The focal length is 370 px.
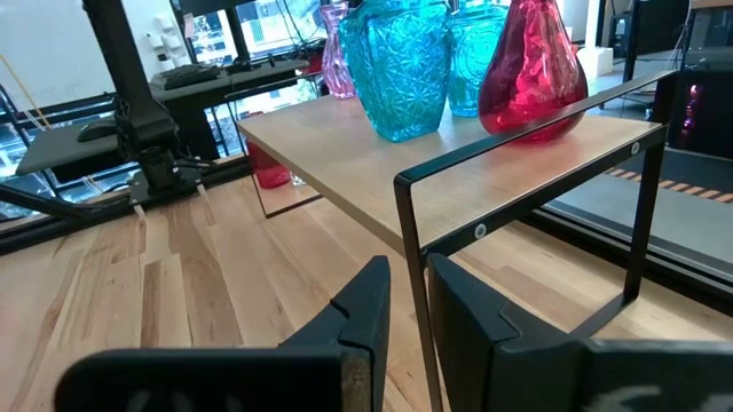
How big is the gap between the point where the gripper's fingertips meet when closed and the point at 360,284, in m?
0.03

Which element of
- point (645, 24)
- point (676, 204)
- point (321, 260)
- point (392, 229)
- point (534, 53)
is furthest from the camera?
point (645, 24)

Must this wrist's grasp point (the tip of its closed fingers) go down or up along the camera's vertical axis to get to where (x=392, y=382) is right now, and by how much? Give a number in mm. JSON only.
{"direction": "down", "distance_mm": 112}

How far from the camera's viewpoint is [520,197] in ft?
0.62

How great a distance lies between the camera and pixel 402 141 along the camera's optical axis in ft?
0.97

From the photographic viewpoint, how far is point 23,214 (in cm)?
71.0

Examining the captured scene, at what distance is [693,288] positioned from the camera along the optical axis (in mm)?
294

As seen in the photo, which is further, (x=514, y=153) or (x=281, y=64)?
(x=281, y=64)

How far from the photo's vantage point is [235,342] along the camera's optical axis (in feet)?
1.10

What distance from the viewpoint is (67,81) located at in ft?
8.54

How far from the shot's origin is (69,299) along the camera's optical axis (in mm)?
444

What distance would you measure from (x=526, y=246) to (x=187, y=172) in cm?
61.4

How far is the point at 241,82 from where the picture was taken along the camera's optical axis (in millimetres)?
1056

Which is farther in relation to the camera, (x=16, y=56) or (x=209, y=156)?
(x=16, y=56)

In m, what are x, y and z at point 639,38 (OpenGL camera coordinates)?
(2.326, 1.474, -3.225)

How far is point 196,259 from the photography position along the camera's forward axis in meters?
0.48

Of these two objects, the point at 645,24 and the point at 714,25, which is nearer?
the point at 714,25

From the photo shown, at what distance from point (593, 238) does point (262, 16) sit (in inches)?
128.17

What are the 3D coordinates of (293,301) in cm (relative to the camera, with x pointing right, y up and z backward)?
(-8.1, -9.6, -37.3)

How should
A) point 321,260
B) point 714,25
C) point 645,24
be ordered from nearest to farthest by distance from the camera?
point 321,260 < point 714,25 < point 645,24

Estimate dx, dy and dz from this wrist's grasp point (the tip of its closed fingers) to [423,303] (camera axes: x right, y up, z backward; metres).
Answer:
(0.014, -0.030, -0.074)

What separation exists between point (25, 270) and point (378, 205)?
23.81 inches

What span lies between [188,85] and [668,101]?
1.11 metres

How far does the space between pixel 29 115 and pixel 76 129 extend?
2.06 metres

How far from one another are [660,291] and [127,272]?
584 mm

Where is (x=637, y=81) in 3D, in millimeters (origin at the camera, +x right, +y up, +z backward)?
(154, 73, -215)

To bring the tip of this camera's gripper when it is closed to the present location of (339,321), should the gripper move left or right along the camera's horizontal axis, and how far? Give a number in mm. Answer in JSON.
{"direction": "left", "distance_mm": 17}
